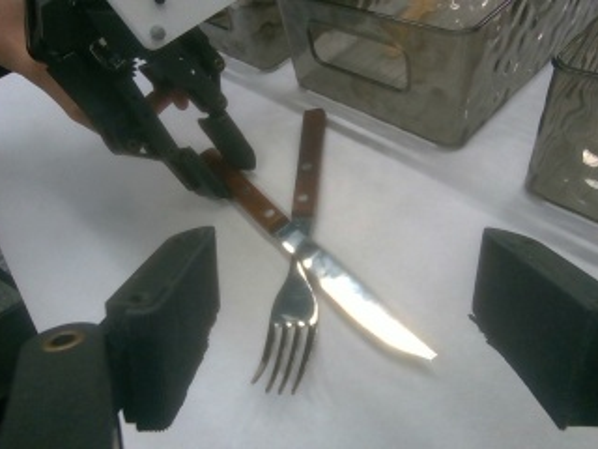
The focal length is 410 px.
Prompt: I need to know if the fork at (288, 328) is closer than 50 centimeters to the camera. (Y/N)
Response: Y

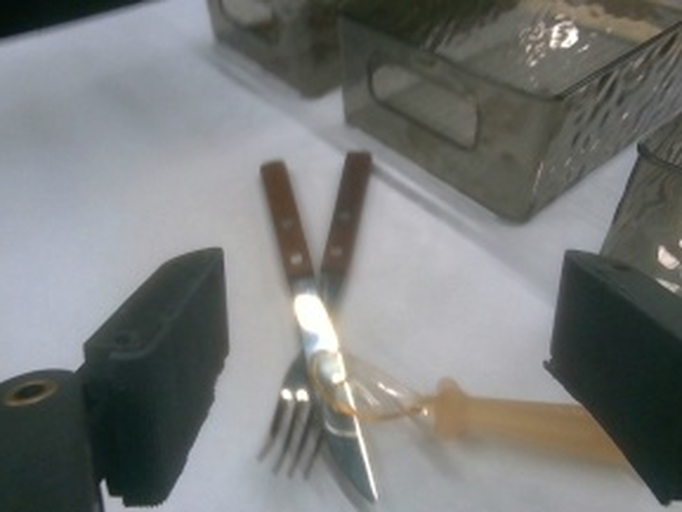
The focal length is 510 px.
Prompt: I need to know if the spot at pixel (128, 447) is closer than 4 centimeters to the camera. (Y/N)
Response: N

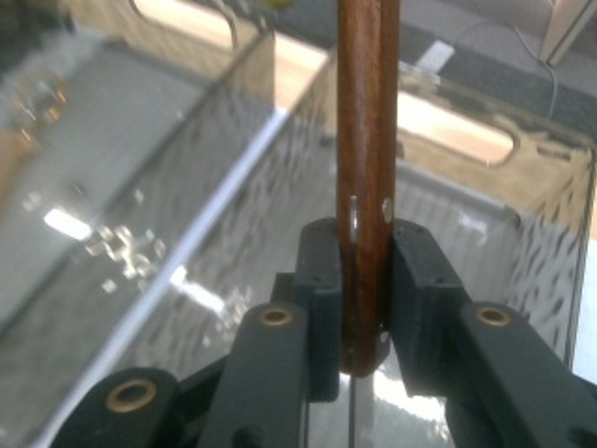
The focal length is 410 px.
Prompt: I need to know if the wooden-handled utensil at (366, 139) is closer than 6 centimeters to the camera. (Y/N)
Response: N

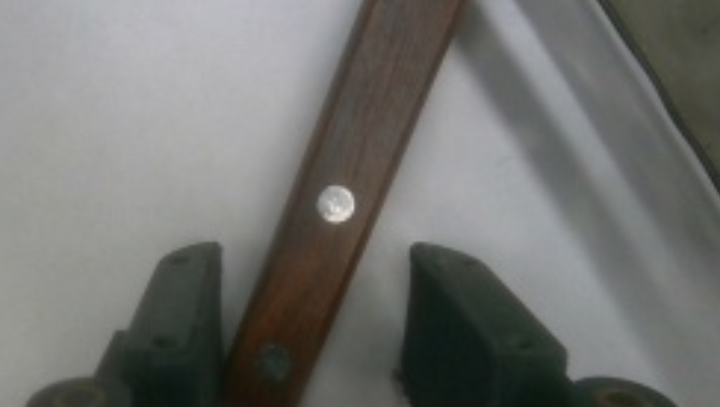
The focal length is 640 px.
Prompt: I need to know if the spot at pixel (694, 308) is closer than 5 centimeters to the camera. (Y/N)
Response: N

